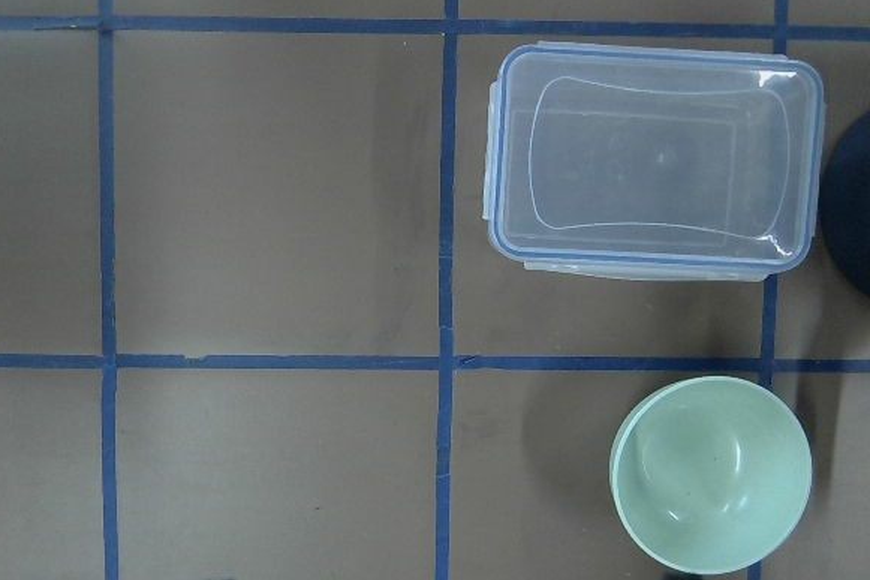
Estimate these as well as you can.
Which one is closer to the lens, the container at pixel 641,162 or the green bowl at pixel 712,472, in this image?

container

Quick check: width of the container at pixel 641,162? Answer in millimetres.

138

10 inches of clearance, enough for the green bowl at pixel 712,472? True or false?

True

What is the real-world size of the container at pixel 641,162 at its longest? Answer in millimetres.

205

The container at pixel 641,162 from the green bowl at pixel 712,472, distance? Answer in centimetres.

23.7

